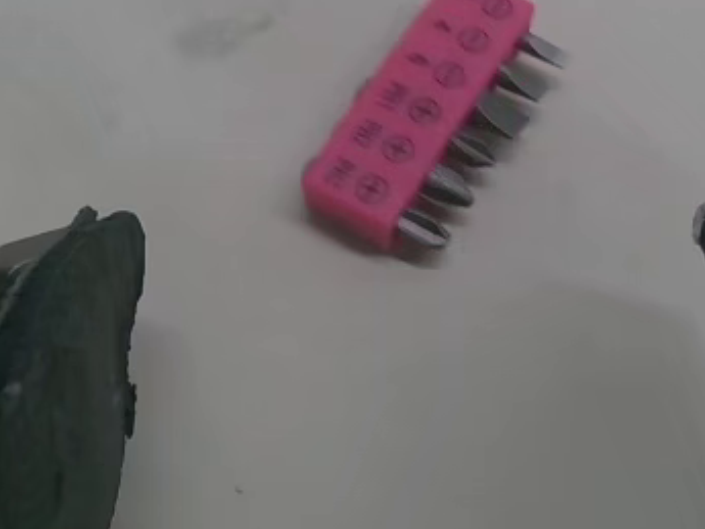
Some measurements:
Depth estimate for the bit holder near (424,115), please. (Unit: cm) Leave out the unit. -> 13.0
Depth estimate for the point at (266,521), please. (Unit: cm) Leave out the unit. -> 10.8
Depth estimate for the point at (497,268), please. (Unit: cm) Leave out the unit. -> 13.1
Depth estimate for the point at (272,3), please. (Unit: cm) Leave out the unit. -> 16.1
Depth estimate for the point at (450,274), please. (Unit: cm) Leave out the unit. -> 13.1
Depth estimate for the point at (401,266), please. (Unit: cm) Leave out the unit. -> 13.2
